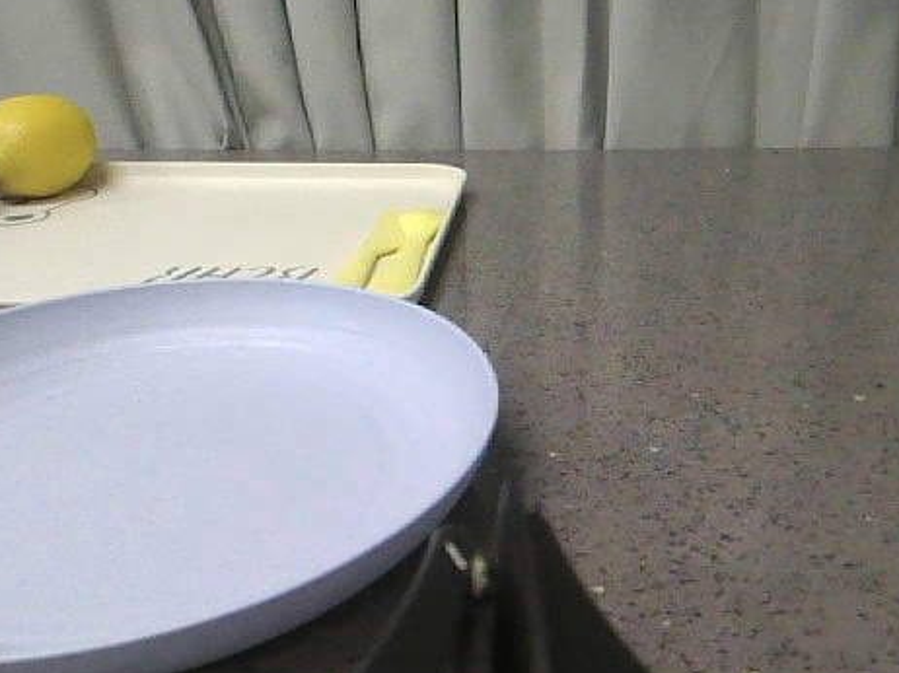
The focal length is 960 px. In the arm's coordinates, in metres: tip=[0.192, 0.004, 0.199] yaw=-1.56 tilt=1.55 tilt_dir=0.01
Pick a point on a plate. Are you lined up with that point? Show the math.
Plate: at (154, 475)
Spot straight below the gripper: below the picture
Gap right in the picture: about -0.115 m
Gap up in the picture: about 0.180 m
Picture right, in the arm's axes = (cos(yaw), sin(yaw)) = (cos(-1.56), sin(-1.56)) = (0.011, -1.000)
Picture up, in the arm's axes = (-sin(yaw), cos(yaw)) = (1.000, 0.011)
Move = gap right * picture right + gap up * picture up = -0.115 * (0.011, -1.000) + 0.180 * (1.000, 0.011) = (0.179, 0.117) m
Goal = tip + move = (0.192, 0.004) + (0.179, 0.117) = (0.371, 0.121) m
Distance to move = sqrt(0.179^2 + 0.117^2) = 0.214 m
Lined up (within 0.02 m)? 0.214 >= 0.02, so no
